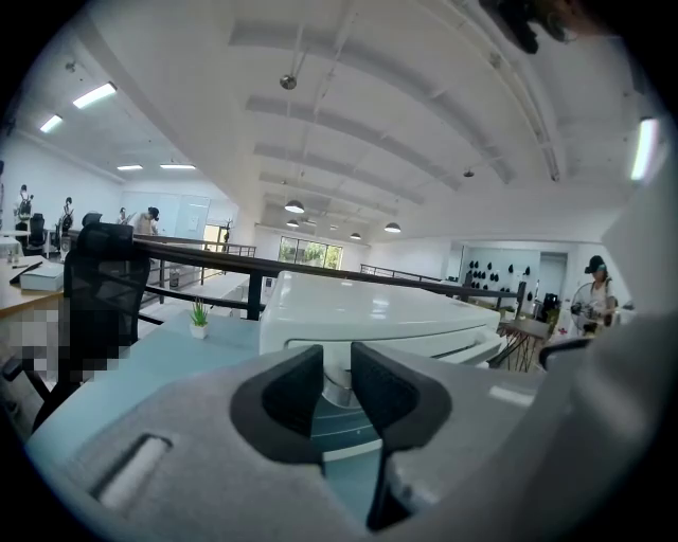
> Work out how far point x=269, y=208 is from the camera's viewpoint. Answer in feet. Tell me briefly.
Roughly 18 ft.
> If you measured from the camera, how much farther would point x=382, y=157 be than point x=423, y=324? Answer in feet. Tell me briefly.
Roughly 11 ft farther from the camera.
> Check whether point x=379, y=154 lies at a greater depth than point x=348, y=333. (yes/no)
Yes
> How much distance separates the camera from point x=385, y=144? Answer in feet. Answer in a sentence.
Point x=385, y=144 sits about 10 ft away.
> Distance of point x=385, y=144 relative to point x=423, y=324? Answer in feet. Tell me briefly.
~13 ft
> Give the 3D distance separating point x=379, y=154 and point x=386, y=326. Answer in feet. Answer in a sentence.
That's roughly 14 ft.
